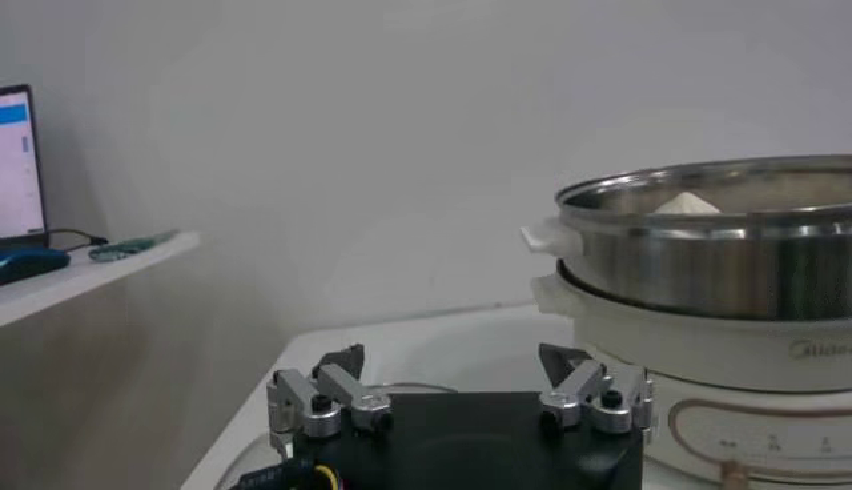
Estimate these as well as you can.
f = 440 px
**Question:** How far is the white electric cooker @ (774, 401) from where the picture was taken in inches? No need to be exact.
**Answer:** 12

